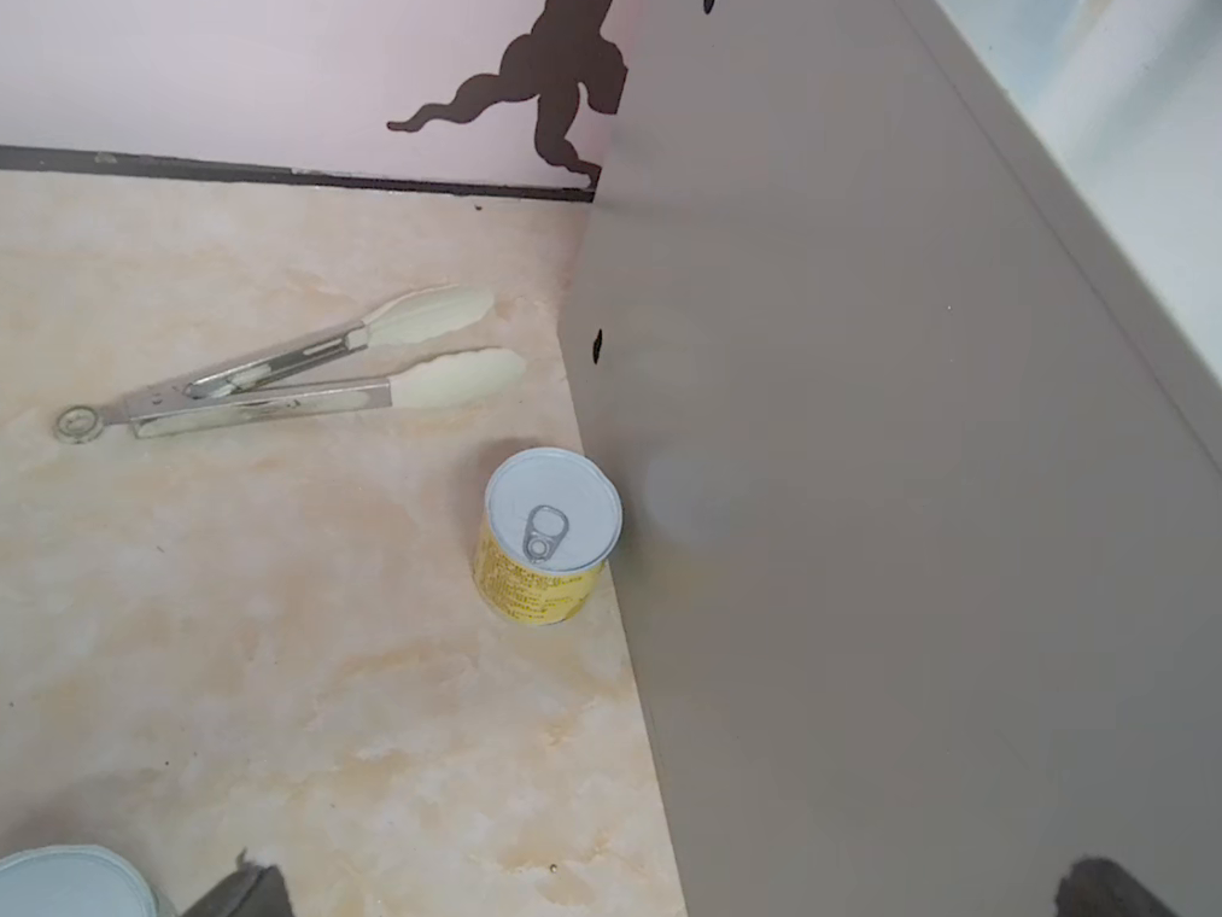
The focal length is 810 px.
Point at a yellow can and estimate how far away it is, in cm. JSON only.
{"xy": [551, 501], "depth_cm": 44.0}
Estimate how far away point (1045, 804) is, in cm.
19.6
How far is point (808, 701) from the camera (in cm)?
29.5
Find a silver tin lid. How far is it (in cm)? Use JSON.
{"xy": [62, 913], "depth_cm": 28.3}
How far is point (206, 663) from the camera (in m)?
0.40
